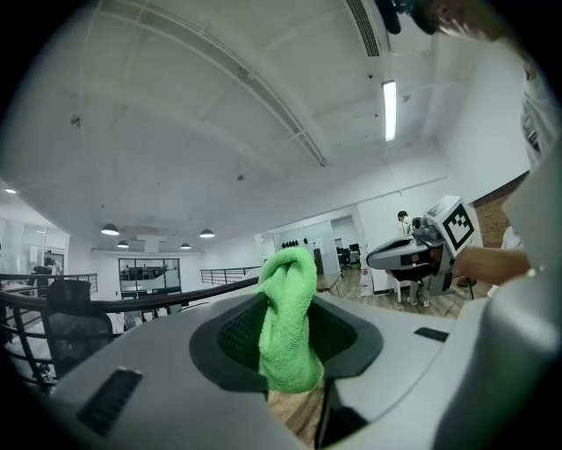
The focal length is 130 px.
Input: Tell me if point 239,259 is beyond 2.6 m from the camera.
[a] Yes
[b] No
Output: a
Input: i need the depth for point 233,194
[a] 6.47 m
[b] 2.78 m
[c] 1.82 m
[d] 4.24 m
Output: d
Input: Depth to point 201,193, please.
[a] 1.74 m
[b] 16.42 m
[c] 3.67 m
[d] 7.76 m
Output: c
